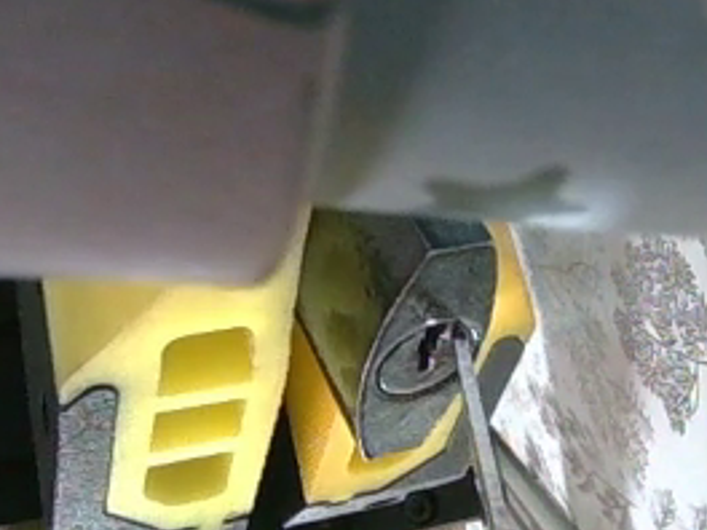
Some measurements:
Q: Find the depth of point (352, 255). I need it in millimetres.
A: Estimated at 109 mm.
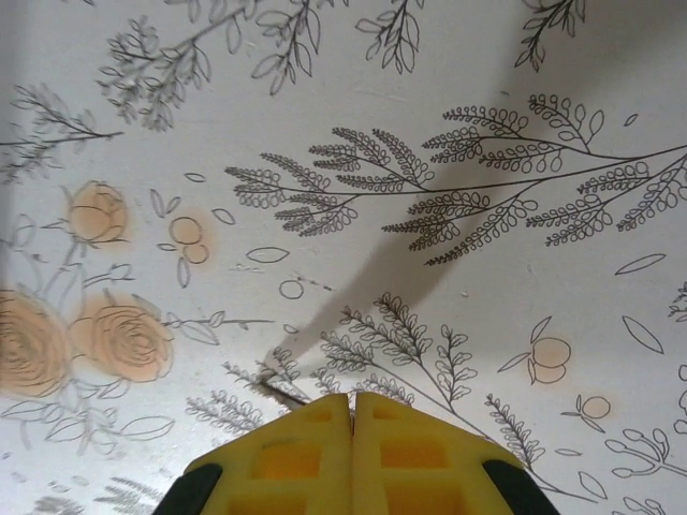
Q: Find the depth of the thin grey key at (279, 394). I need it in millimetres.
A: Estimated at 123 mm.
